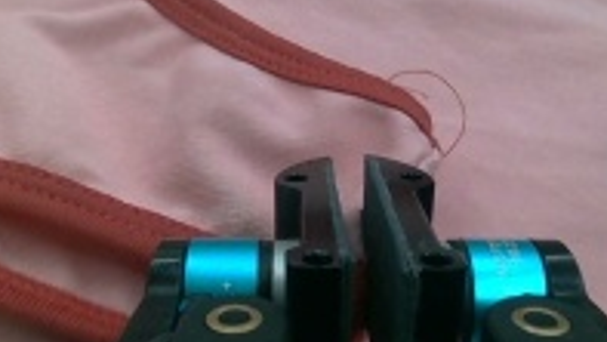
Judge whether the point at 312,232 lies more than 2 inches away from the camera.
Answer:
yes
What is the true 3D distance from the point at 408,220 to the point at 580,174?
Answer:
3.1 inches
Which would the camera see as farther away: the point at 451,16 or the point at 29,53?
Answer:
the point at 451,16
whether the point at 580,174 is farther from the viewer than the point at 408,220
Answer:
yes
Looking at this photo, what's the depth of the point at 399,186?
Answer:
4.0 inches
Camera distance of the point at 134,220?
Answer:
4.2 inches
